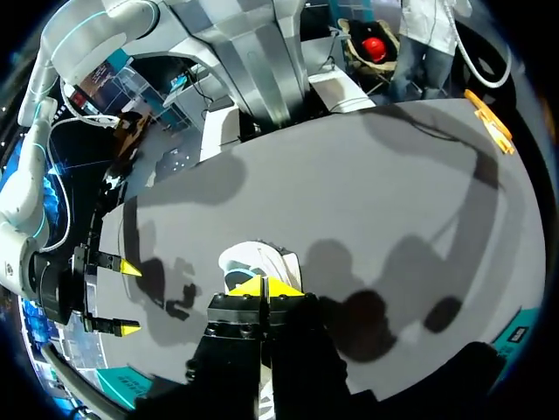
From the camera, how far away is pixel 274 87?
55.0 centimetres

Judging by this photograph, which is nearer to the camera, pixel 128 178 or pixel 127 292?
pixel 127 292

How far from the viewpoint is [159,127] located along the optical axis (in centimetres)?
240.7

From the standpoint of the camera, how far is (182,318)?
30.8 cm

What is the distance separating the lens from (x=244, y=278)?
7.42 inches

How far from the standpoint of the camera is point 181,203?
421 millimetres

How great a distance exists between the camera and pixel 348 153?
32.4 cm

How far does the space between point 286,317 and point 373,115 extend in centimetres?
43.1

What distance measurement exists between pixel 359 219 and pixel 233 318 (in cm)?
25.9

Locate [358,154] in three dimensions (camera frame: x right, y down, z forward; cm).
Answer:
(16.2, -10.5, 31.6)

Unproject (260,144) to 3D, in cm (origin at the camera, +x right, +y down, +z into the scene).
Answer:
(-3.0, -14.7, 40.3)

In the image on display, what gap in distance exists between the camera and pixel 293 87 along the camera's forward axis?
59.0cm

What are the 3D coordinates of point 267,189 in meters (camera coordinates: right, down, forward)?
(-0.011, -0.038, 0.353)

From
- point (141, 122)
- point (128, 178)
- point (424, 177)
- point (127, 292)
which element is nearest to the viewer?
point (424, 177)

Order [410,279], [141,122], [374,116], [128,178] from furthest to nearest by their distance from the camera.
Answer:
[141,122], [128,178], [374,116], [410,279]

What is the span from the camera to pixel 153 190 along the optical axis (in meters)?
0.49

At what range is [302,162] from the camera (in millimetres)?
350

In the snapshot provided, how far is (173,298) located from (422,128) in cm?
67.6

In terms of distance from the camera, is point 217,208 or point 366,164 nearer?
point 366,164

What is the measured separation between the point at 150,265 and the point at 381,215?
526 mm

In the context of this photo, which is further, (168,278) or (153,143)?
(153,143)

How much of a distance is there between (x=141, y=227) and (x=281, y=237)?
43.0cm

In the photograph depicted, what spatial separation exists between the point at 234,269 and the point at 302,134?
0.31 m
